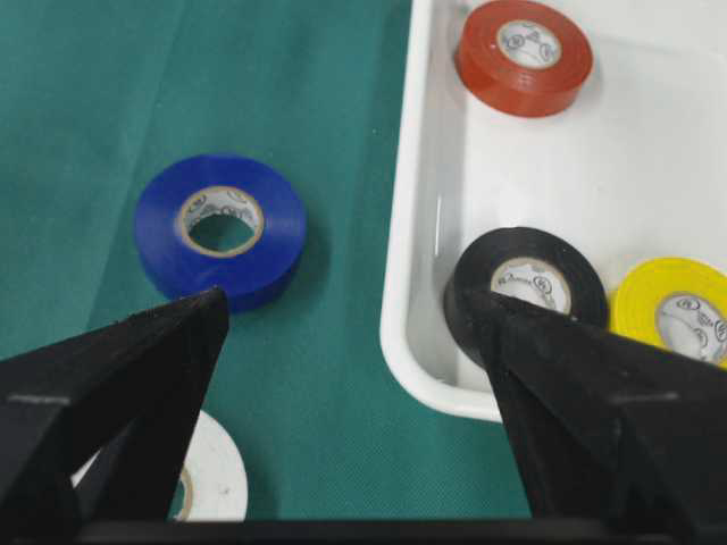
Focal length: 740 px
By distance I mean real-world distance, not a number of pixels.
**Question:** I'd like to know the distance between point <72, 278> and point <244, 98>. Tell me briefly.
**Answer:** My estimate is 130 millimeters.

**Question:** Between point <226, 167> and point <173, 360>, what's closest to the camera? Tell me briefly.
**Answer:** Point <173, 360> sits closer.

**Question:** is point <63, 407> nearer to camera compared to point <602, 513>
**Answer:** Yes.

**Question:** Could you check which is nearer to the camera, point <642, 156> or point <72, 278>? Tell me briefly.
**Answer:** Point <72, 278>, it seems.

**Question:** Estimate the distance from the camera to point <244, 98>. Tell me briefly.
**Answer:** About 381 millimeters.

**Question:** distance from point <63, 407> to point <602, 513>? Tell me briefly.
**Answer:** That's roughly 78 millimeters.

